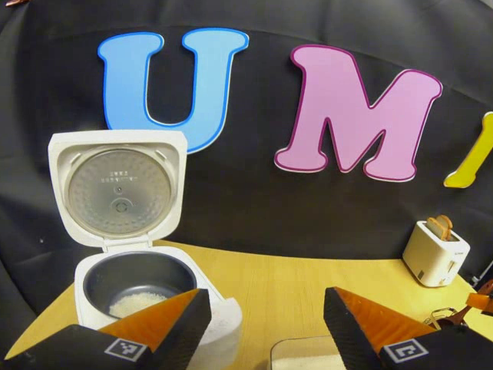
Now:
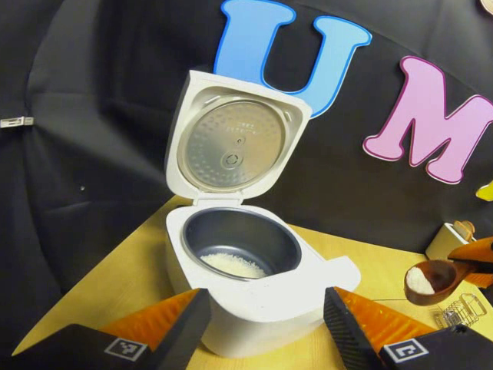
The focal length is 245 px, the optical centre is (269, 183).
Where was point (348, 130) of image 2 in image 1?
[254, 148]
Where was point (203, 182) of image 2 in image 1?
[105, 231]
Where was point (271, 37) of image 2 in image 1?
[145, 70]
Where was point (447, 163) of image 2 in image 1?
[389, 158]
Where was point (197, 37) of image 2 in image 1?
[87, 87]
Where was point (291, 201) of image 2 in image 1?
[225, 231]
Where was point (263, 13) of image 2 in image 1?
[132, 47]
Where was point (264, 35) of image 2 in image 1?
[138, 70]
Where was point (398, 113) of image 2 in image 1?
[305, 116]
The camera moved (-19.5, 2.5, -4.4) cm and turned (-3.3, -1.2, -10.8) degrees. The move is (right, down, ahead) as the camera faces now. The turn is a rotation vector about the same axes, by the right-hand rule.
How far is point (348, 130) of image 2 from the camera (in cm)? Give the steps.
Match in image 1: (254, 148)
Lens distortion: too large to triangulate
Depth ≈ 55.6 cm
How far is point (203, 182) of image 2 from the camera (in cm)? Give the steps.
Match in image 1: (105, 231)
Lens distortion: too large to triangulate
Depth ≈ 43.9 cm
